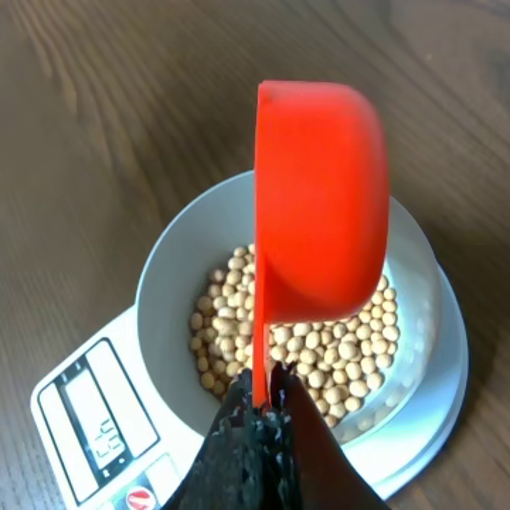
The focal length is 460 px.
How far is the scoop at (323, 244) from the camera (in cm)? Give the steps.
Real span ≈ 2.8 cm
Edges: (255, 243), (385, 245)
Apparent span = √((385 - 255)² + (245 - 243)²) = 130 px
Depth = focal length × real span / apparent span = 460 × 2.8 / 130 = 9.9 cm
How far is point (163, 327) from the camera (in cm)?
20.1
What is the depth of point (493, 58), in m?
0.31
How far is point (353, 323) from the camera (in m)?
0.21
